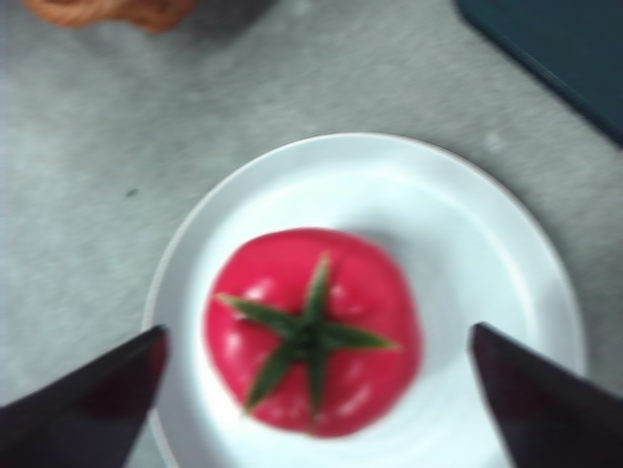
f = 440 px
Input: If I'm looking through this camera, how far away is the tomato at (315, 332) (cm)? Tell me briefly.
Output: About 14.2 cm.
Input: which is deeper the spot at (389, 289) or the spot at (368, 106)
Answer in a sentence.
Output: The spot at (368, 106) is deeper.
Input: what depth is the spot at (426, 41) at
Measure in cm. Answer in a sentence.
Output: The spot at (426, 41) sits about 21.9 cm away.
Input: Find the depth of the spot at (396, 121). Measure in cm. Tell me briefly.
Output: Depth: 21.6 cm.
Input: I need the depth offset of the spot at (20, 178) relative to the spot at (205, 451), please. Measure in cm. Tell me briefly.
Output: About 5.8 cm further away.
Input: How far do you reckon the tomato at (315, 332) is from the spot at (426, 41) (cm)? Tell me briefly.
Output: Approximately 15.8 cm.
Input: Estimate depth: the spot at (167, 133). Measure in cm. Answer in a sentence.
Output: It's roughly 24.3 cm from the lens.
